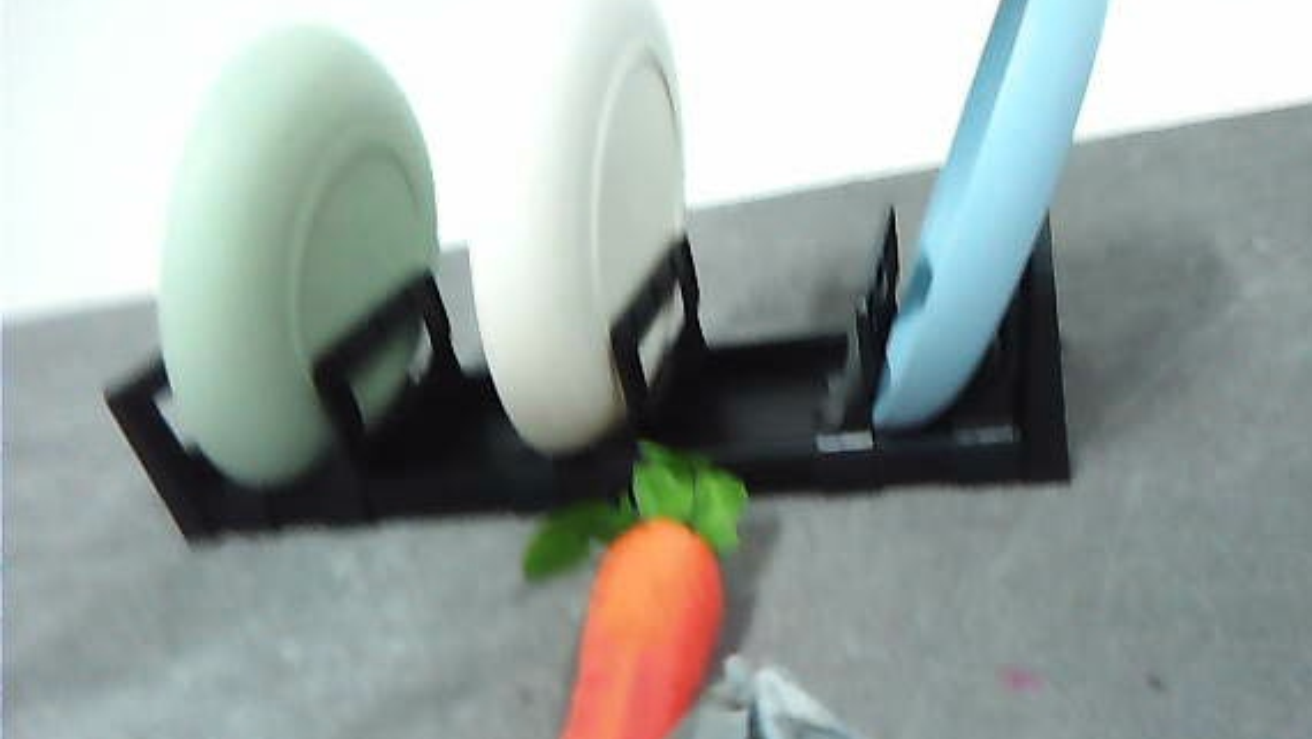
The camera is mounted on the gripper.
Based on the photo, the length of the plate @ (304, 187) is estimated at 171 mm.
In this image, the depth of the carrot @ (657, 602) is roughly 316 mm.
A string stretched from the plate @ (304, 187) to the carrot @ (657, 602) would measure 225 mm.
